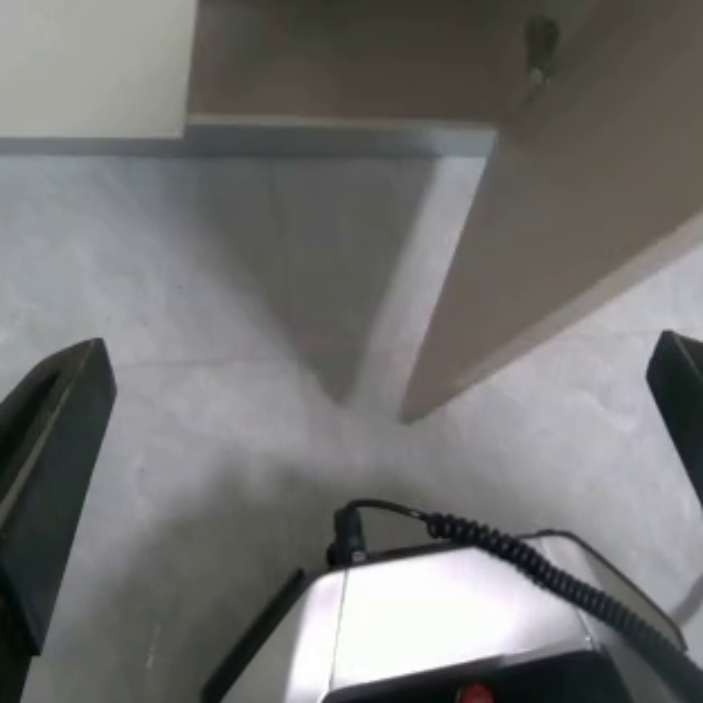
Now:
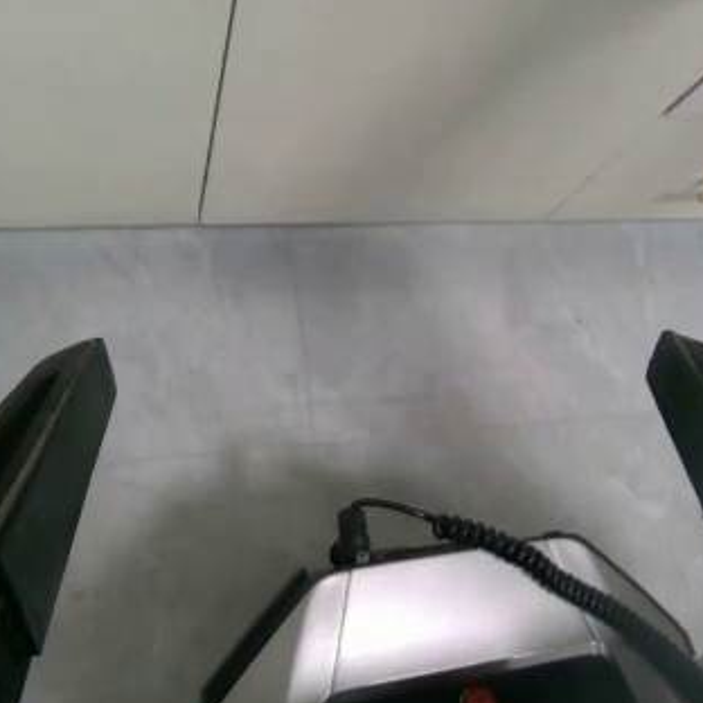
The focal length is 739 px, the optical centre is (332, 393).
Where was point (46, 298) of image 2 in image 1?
[39, 217]
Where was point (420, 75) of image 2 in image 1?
out of view
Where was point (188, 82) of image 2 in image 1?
out of view
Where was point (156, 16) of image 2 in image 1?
out of view
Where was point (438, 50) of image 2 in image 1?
out of view
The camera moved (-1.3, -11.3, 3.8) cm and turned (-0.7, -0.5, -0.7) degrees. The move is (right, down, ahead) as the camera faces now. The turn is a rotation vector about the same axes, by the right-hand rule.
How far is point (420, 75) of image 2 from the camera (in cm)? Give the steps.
Same point in image 1: out of view, so can't triangulate
Depth ≈ 57.0 cm
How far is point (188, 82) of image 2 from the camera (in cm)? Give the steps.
Same point in image 1: out of view, so can't triangulate
Depth ≈ 53.7 cm
